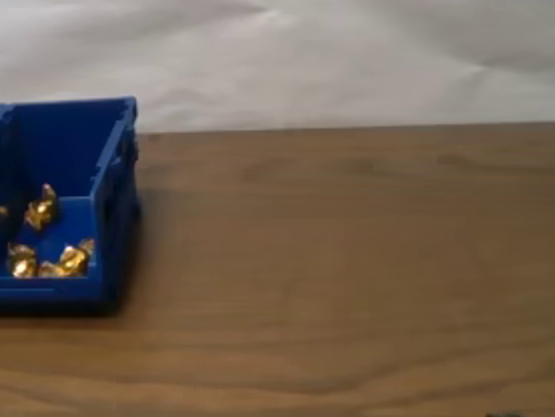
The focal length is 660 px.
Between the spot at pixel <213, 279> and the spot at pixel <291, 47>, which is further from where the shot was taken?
the spot at pixel <291, 47>
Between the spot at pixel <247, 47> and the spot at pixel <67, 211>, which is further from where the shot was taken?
the spot at pixel <247, 47>
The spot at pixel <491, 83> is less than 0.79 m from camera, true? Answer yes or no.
yes
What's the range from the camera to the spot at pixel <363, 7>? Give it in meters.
0.554 m
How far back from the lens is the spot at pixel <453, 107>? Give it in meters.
0.601 m
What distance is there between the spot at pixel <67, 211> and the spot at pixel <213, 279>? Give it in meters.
0.142 m
